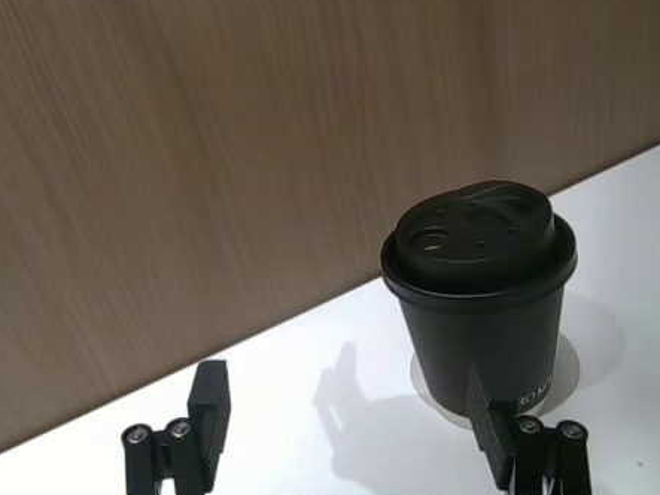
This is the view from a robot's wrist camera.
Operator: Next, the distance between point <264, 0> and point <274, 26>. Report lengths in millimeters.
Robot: roughly 15 mm
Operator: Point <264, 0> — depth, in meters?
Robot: Somewhere near 0.343 m.
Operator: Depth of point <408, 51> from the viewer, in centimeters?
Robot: About 39.7 cm from the camera.
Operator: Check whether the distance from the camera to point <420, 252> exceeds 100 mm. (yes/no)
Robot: Yes
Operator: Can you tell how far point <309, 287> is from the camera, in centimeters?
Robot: That's 43.1 cm.
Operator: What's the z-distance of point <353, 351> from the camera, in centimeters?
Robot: Estimated at 38.3 cm.
